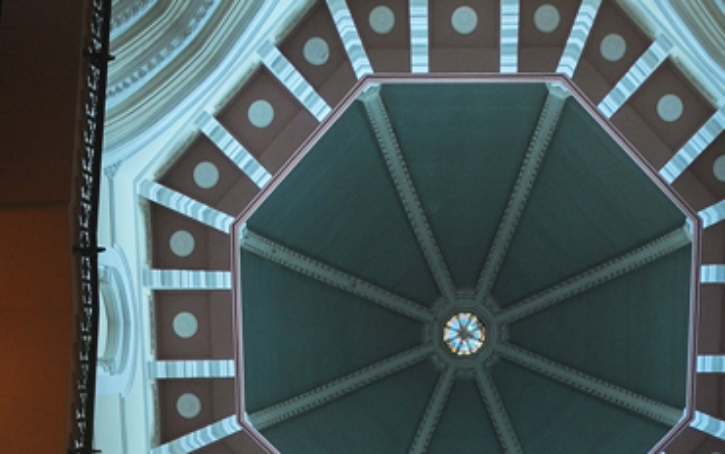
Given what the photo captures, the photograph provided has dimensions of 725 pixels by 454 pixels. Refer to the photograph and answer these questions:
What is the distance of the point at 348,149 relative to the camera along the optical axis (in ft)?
52.1

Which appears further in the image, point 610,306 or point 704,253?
point 610,306

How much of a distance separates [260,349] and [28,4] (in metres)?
8.51

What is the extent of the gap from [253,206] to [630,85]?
6.05 metres

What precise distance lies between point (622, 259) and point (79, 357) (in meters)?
10.2

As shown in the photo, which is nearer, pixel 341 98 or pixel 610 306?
pixel 341 98

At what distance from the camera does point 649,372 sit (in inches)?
622

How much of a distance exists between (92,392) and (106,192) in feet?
13.3

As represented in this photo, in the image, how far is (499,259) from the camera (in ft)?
57.9

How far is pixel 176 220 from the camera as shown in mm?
14162

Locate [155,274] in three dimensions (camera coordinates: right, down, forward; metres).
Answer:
(-3.11, 0.73, 14.05)

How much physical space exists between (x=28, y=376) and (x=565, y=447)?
35.6 ft

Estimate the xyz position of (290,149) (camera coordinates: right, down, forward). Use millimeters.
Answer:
(-1099, -1177, 14271)

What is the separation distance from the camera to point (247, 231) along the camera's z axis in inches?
621

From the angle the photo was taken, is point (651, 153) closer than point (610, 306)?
Yes

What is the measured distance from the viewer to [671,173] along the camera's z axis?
533 inches

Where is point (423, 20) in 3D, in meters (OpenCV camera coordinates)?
(0.86, -2.88, 13.00)

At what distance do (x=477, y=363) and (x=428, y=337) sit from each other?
1.11 meters

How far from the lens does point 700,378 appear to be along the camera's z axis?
46.2 feet

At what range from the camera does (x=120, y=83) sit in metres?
12.4

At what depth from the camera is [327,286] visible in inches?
687
